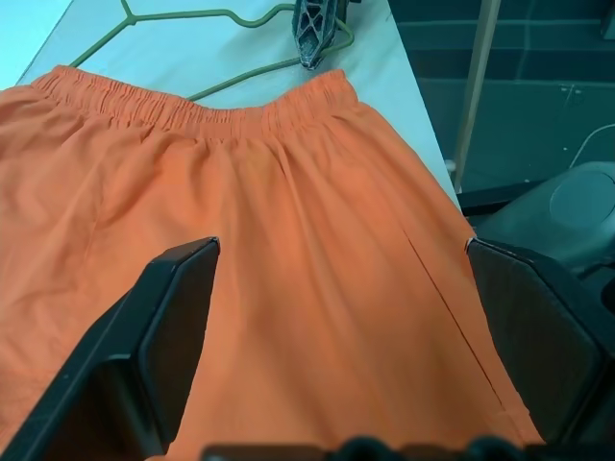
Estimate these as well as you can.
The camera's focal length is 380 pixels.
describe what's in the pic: A wrist-camera view of orange shorts with an elastic waistband lying on a pale surface, with dark gripper fingers at the bottom and a green cord and a dark device near the top.
Compare the depth of the gathered waistband @ [202, 109] and the surface at [385, 206]. Which is farther? the gathered waistband @ [202, 109]
What distance separates the gathered waistband @ [202, 109] from the surface at [381, 352] in inches? 8.0 inches
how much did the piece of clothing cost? Can't tell the price from a photo.
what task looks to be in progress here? Handling or folding a garment
